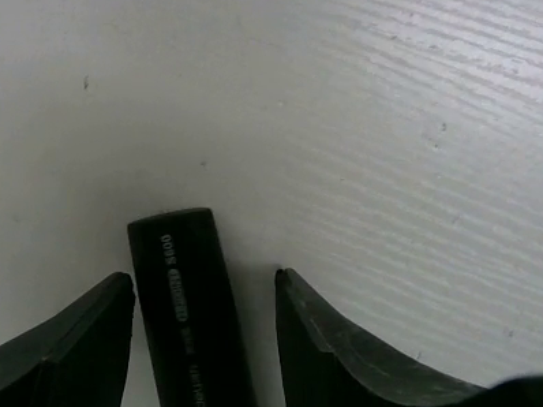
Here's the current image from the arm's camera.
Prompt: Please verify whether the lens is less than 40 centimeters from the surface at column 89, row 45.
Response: yes

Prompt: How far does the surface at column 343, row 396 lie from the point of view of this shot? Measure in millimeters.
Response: Approximately 69 millimeters.

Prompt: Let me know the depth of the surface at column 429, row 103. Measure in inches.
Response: Estimated at 6 inches.

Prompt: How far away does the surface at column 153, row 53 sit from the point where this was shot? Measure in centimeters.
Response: Estimated at 14 centimeters.

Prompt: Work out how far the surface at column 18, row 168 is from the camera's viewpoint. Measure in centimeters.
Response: Roughly 15 centimeters.

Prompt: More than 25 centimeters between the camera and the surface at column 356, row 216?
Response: no

